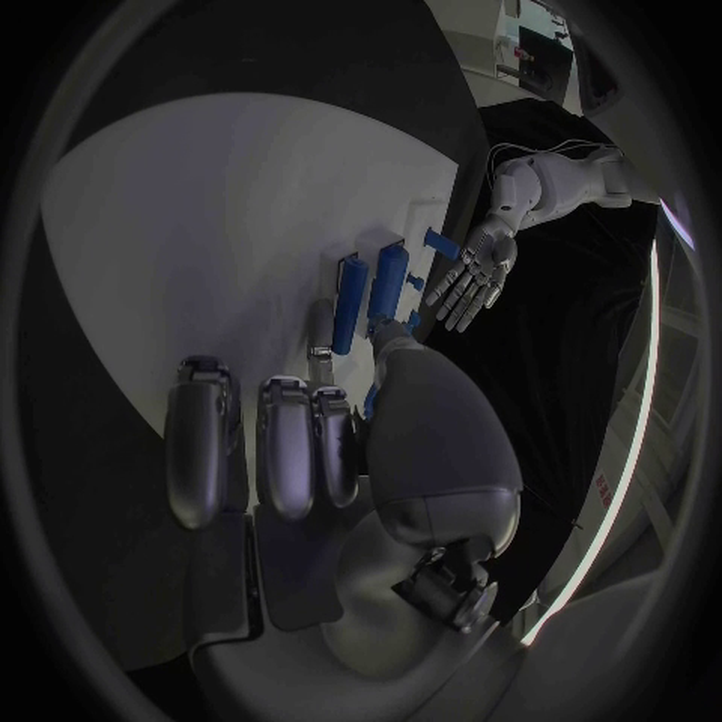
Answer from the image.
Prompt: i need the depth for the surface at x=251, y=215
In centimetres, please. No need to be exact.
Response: About 7 cm from the camera.

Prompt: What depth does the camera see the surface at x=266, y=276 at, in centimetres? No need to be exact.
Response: It's about 9 cm away.

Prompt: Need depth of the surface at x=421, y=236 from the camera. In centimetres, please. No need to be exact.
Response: Roughly 24 cm from the viewpoint.

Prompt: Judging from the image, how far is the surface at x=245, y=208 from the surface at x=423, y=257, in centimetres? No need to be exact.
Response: Approximately 27 cm.

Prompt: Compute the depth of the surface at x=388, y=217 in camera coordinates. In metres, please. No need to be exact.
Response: 0.15 m.

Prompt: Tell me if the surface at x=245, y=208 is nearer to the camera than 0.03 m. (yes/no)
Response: No

